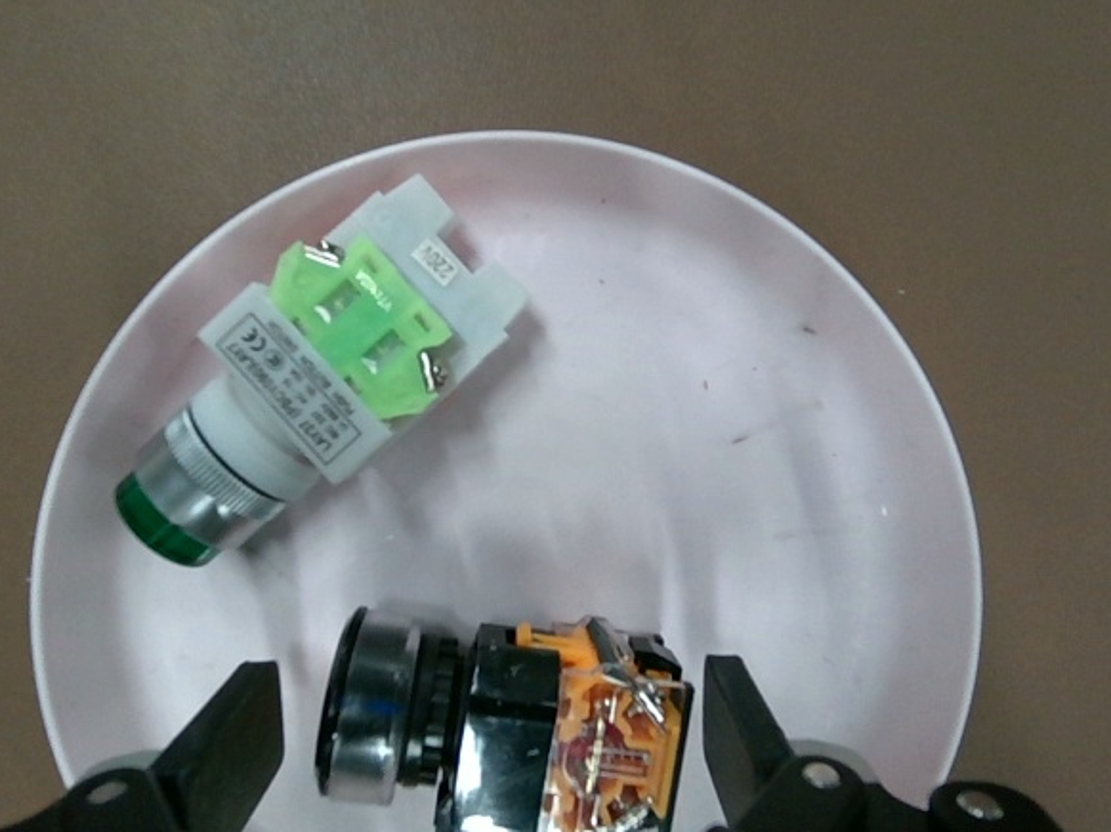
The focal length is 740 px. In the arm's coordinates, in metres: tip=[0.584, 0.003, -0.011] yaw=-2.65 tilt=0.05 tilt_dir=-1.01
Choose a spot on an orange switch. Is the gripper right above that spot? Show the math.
Orange switch: at (516, 724)
Where the gripper would land: (496, 677)
Gap right in the picture ≈ 0.005 m
Gap up in the picture ≈ 0.004 m
Picture right, in the arm's axes = (cos(yaw), sin(yaw)) = (cos(-2.65), sin(-2.65)) = (-0.882, -0.472)
Picture up, in the arm's axes = (-sin(yaw), cos(yaw)) = (0.472, -0.882)
Move = gap right * picture right + gap up * picture up = 0.005 * (-0.882, -0.472) + 0.004 * (0.472, -0.882) = (-0.003, -0.006) m
Target = tip + move = (0.584, 0.003) + (-0.003, -0.006) = (0.581, -0.003) m
Length of the move = sqrt((-0.003)^2 + (-0.006)^2) = 0.007 m
Lined up (within 0.02 m)? 0.007 < 0.02, so yes
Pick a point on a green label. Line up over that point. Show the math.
Green label: at (338, 359)
Where the gripper would land: (496, 677)
Gap right in the picture ≈ -0.024 m
Gap up in the picture ≈ 0.071 m
Picture right, in the arm's axes = (cos(yaw), sin(yaw)) = (cos(-2.65), sin(-2.65)) = (-0.882, -0.472)
Picture up, in the arm's axes = (-sin(yaw), cos(yaw)) = (0.472, -0.882)
Move = gap right * picture right + gap up * picture up = -0.024 * (-0.882, -0.472) + 0.071 * (0.472, -0.882) = (0.055, -0.051) m
Target = tip + move = (0.584, 0.003) + (0.055, -0.051) = (0.639, -0.048) m
Length of the move = sqrt(0.055^2 + (-0.051)^2) = 0.075 m
Lined up before moving (within 0.02 m)? 0.075 >= 0.02, so no
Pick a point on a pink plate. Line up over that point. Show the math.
Pink plate: at (745, 411)
Where the gripper would land: (496, 677)
Gap right in the picture ≈ 0.055 m
Gap up in the picture ≈ 0.058 m
Picture right, in the arm's axes = (cos(yaw), sin(yaw)) = (cos(-2.65), sin(-2.65)) = (-0.882, -0.472)
Picture up, in the arm's axes = (-sin(yaw), cos(yaw)) = (0.472, -0.882)
Move = gap right * picture right + gap up * picture up = 0.055 * (-0.882, -0.472) + 0.058 * (0.472, -0.882) = (-0.021, -0.077) m
Target = tip + move = (0.584, 0.003) + (-0.021, -0.077) = (0.563, -0.074) m
Length of the move = sqrt((-0.021)^2 + (-0.077)^2) = 0.080 m
Lined up before moving (within 0.02 m)? 0.080 >= 0.02, so no
